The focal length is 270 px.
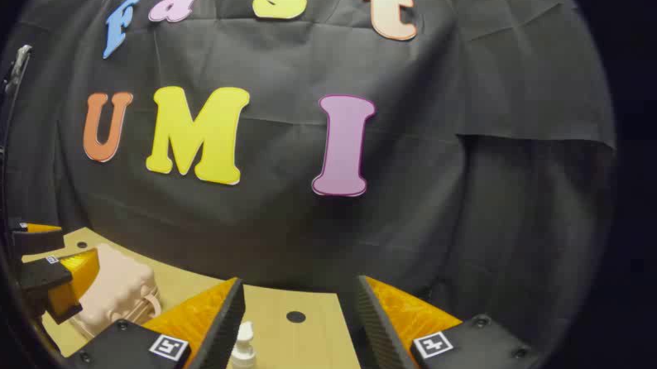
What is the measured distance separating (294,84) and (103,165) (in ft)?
2.427

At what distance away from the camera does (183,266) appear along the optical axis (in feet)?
2.566

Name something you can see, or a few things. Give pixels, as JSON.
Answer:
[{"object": "bottle", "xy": [243, 358]}]

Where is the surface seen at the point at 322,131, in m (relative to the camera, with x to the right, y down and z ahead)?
(-0.015, -0.169, 0.745)

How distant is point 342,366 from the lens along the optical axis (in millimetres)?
482

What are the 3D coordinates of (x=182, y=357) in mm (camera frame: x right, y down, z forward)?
(-45, 65, 61)

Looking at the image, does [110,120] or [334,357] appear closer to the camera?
[334,357]

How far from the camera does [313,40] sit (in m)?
0.714

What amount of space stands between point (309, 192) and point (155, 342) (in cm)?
71.0

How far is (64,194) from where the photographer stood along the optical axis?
2.327 feet

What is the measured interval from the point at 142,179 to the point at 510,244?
45.65 inches

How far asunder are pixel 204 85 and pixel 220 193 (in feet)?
1.217

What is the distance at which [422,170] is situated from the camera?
81.2 centimetres

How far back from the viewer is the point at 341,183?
0.768 metres

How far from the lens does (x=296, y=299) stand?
764 mm

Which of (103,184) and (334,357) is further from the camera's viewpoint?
(103,184)

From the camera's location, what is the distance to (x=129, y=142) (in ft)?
2.319
